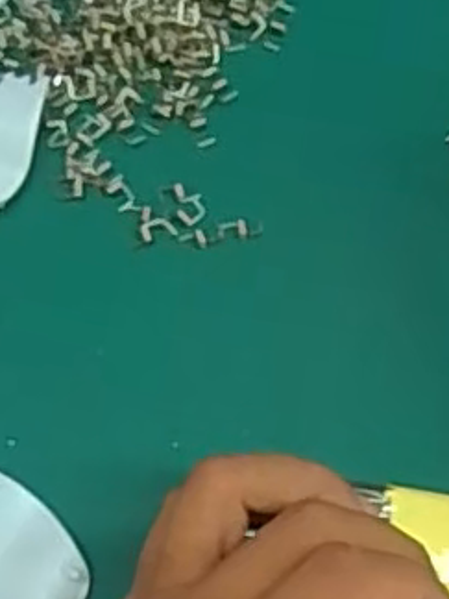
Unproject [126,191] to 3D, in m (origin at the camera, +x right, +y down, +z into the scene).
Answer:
(-0.030, -0.032, 0.347)

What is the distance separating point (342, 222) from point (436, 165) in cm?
3.6

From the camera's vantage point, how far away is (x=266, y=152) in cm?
35.4

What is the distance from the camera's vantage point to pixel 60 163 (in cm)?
34.8

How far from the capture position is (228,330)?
33.8 cm

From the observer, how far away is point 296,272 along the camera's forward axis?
343 millimetres

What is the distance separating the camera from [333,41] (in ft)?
1.190

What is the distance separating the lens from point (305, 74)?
360mm

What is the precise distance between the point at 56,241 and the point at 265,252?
0.064 metres

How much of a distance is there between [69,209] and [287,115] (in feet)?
0.247

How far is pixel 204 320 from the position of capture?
1.113ft

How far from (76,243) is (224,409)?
0.225ft

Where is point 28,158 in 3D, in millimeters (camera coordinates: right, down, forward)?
(-59, -42, 346)

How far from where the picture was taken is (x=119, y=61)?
0.356 metres

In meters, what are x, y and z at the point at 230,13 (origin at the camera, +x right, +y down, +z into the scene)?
(0.002, -0.089, 0.361)

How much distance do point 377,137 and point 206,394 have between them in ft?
0.329

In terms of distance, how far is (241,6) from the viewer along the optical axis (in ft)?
1.189
